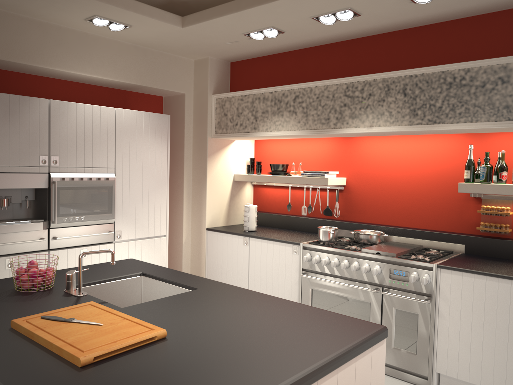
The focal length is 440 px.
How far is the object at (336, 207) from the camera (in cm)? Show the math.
Endpoints: (336, 189), (336, 217)
True size: about 31.5 cm
Size in pixels = 217 - 189 = 28 px
Distance = focal length * true size / size in pixels = 440 * 31.5 / 28 = 495.0 cm
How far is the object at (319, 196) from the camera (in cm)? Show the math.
Endpoints: (319, 186), (320, 210)
True size: about 27.9 cm
Size in pixels = sqrt((320 - 319)^2 + (210 - 186)^2) = 24 px
Distance = focal length * true size / size in pixels = 440 * 27.9 / 24 = 511.5 cm
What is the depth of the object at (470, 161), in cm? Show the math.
Endpoints: (472, 144), (469, 182)
True size: about 32.9 cm
Size in pixels = sqrt((472 - 469)^2 + (182 - 144)^2) = 38 px
Distance = focal length * true size / size in pixels = 440 * 32.9 / 38 = 380.9 cm
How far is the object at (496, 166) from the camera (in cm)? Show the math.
Endpoints: (499, 151), (495, 183)
True size: about 27.6 cm
Size in pixels = sqrt((499 - 495)^2 + (183 - 151)^2) = 32 px
Distance = focal length * true size / size in pixels = 440 * 27.6 / 32 = 379.5 cm
